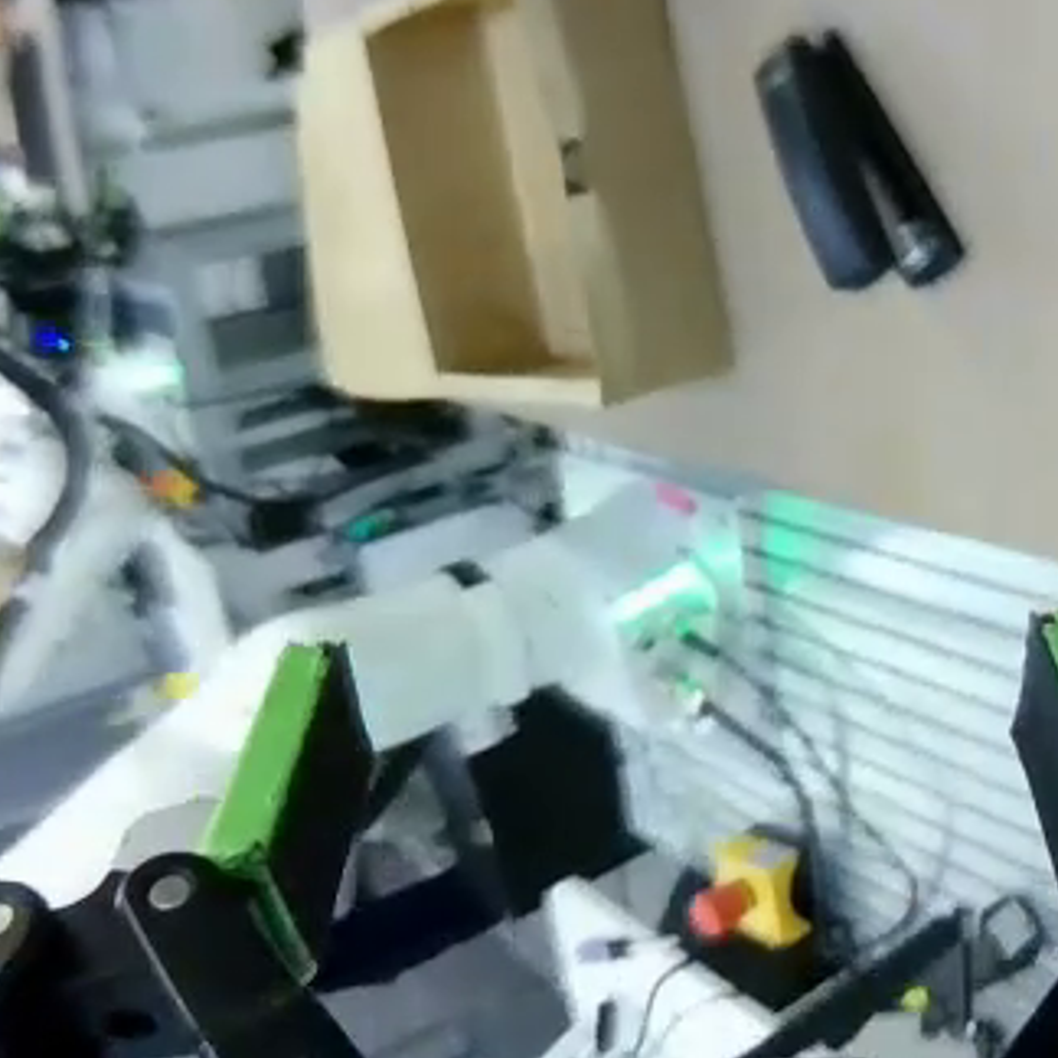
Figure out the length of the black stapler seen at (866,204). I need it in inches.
4.3 in.
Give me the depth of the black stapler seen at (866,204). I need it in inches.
18.8 in.
